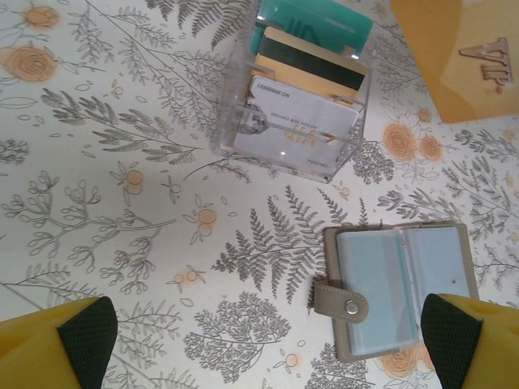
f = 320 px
> A vertical line starts at the photo's centre and slides sideways. To reach a side edge without ever crossing the metal snap button at <350, 305>, which way should it slide, right or left?
left
> Moving the metal snap button at <350, 305> away from the photo's centre by pulling: which side is the puller on, right or left?
right
